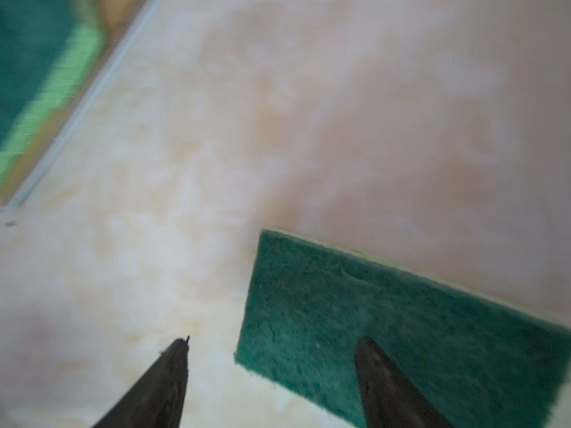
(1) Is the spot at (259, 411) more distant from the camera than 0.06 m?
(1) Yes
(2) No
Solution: (1) Yes
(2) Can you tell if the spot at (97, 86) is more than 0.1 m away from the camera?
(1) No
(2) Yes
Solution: (2) Yes
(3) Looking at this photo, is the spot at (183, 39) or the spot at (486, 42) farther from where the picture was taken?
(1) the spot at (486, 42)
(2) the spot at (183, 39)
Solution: (2) the spot at (183, 39)
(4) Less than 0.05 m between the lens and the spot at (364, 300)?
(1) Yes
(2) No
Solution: (2) No
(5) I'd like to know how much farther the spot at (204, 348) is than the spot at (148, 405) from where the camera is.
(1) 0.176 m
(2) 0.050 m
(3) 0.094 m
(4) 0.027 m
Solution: (3) 0.094 m
